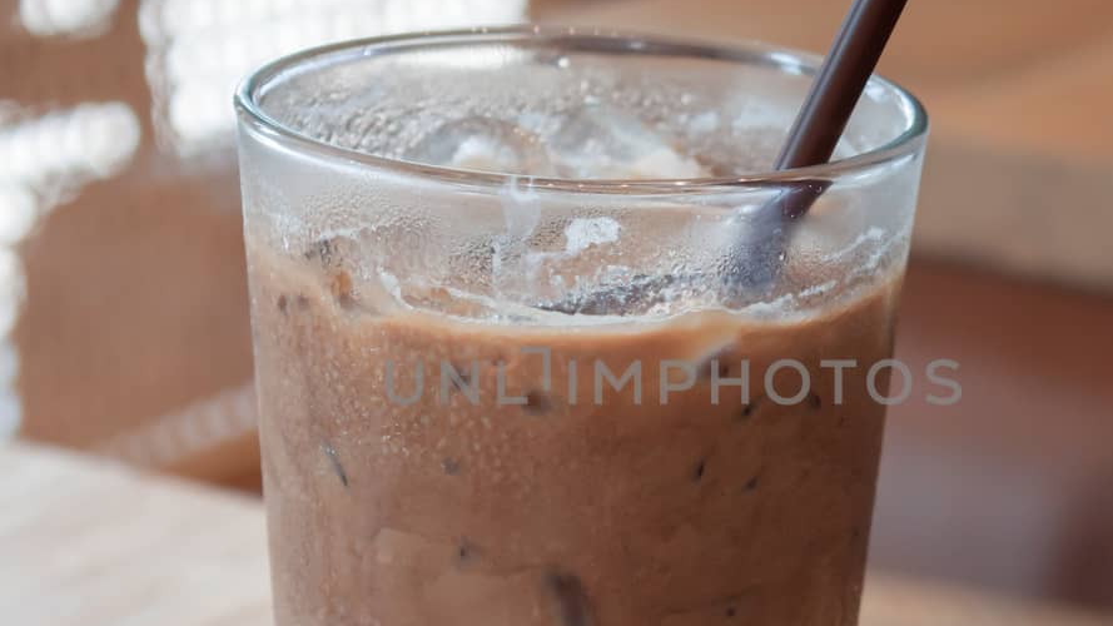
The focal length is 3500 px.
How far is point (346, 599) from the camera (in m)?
0.430
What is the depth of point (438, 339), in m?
0.410
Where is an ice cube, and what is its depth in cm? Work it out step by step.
Position in the image: (617, 150)
Edge pixels: (550, 135), (704, 170)
Size in pixels = √((704 - 550)² + (170 - 135)²) = 158 px
Real size ≈ 2.1 cm
Distance from the camera = focal length × real size / size in pixels = 3500 × 2.1 / 158 = 46.5 cm
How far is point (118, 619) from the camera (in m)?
0.572
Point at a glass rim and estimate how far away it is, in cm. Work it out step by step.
Position in the image: (570, 40)
Edge pixels: (233, 94), (924, 124)
Size in pixels = √((924 - 233)² + (124 - 94)²) = 692 px
Real size ≈ 9.0 cm
Distance from the camera = focal length × real size / size in pixels = 3500 × 9.0 / 692 = 45.5 cm
